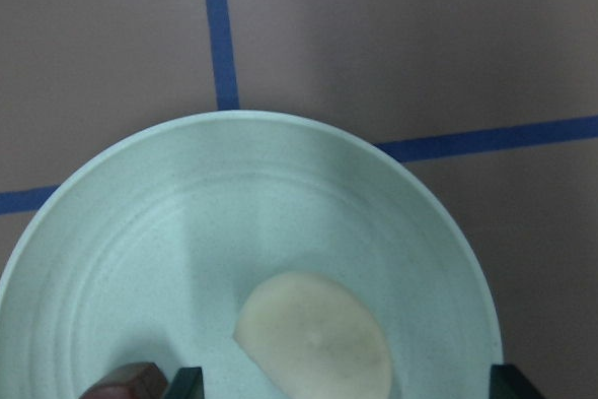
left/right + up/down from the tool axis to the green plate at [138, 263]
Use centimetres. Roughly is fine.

left: 8 and up: 3

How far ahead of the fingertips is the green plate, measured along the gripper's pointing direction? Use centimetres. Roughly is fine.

4

